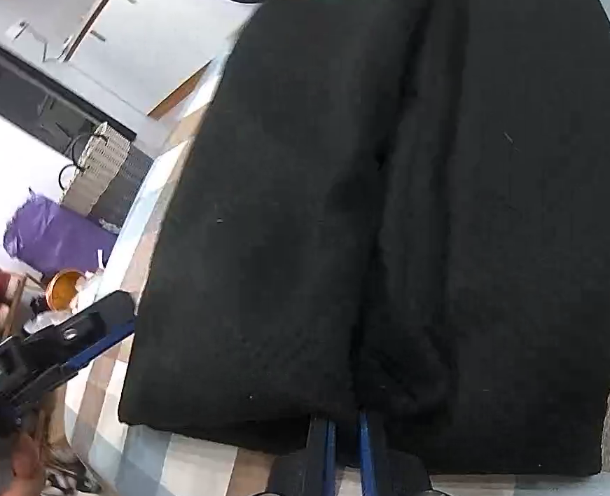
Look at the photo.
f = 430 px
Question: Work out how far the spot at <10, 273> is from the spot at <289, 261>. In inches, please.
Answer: 69.9 inches

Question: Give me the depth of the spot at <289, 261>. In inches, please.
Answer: 7.5 inches

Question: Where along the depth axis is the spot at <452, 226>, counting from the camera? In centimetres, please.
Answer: 15.7 centimetres

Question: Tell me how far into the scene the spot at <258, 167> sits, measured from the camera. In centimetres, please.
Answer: 24.7 centimetres

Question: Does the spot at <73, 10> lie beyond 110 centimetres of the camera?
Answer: yes

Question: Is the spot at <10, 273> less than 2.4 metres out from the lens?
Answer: yes

